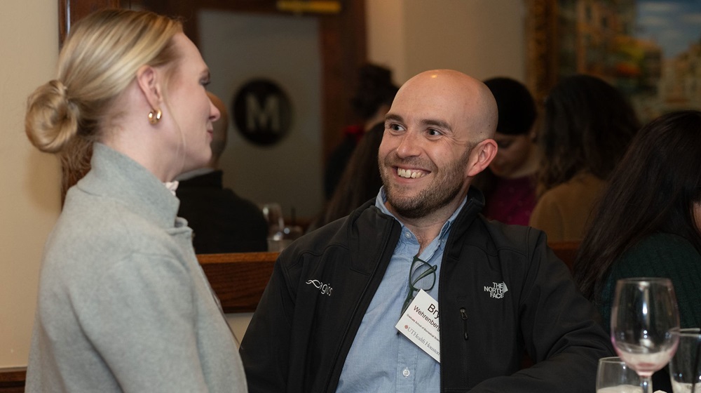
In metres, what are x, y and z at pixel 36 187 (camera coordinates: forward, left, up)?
(2.37, 0.88, 0.02)

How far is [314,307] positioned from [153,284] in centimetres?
86

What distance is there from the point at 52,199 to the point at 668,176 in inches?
67.5

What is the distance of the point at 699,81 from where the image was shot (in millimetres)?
5141

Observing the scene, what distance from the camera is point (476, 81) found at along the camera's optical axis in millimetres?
2324

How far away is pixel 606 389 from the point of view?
1558mm

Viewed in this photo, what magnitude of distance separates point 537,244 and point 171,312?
1.15 metres

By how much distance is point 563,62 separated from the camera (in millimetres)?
5430

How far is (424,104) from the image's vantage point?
2246 millimetres

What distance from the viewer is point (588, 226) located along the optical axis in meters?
2.42

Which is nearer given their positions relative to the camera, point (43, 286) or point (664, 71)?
point (43, 286)

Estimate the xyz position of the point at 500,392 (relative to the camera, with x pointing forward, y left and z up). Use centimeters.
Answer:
(180, -32, -42)

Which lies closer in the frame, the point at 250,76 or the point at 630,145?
the point at 630,145

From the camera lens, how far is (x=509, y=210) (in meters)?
3.86

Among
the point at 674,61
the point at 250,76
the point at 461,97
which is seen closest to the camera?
the point at 461,97

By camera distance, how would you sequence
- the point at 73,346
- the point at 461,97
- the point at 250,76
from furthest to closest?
the point at 250,76 → the point at 461,97 → the point at 73,346

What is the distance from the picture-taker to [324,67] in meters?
7.10

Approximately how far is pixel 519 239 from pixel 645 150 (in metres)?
0.49

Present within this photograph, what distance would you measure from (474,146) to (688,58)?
11.1 ft

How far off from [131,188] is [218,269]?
1273 millimetres

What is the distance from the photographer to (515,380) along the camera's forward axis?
1810 millimetres

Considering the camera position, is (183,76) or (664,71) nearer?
(183,76)

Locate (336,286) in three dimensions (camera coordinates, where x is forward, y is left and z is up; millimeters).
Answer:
(2109, 34, -226)
